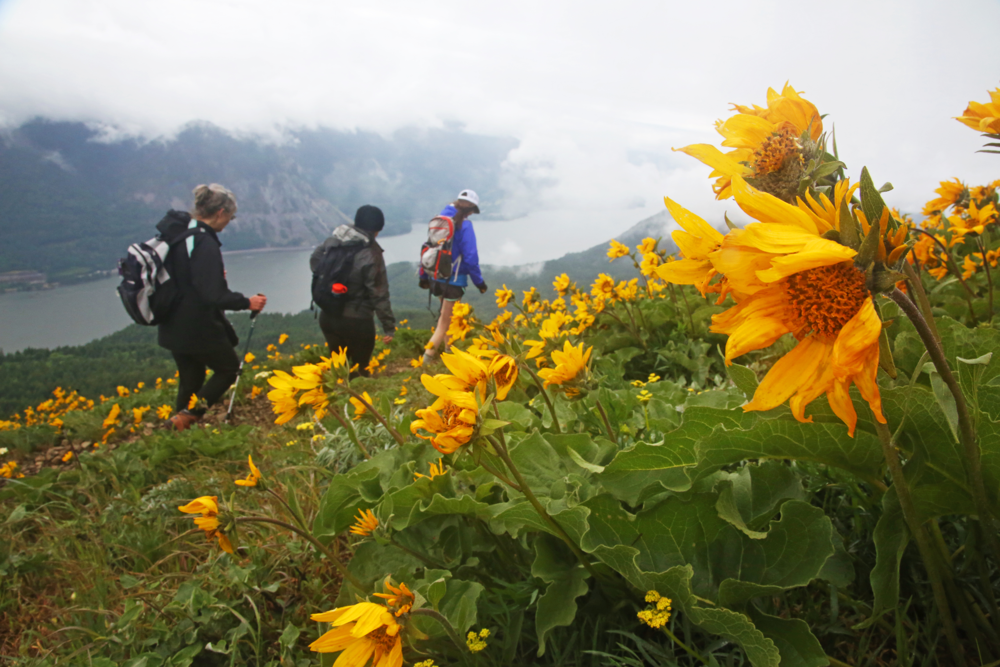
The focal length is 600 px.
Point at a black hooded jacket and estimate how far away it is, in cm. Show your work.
Position in the image: (198, 291)
Opposite edges: (187, 213), (205, 352)
Span in the image = √((205 - 187)² + (352 - 213)²) = 140 px
True span ≈ 88.7 cm
Distance = focal length × true span / span in the image = 600 × 88.7 / 140 = 380.1 cm
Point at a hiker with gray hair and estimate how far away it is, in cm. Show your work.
Position in the image: (202, 305)
Opposite edges: (196, 421), (204, 185)
Span in the image = √((204 - 196)² + (421 - 185)²) = 236 px
True span ≈ 151.4 cm
Distance = focal length × true span / span in the image = 600 × 151.4 / 236 = 384.9 cm
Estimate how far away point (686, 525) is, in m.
1.16
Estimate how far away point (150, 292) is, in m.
3.60
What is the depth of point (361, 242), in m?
4.58
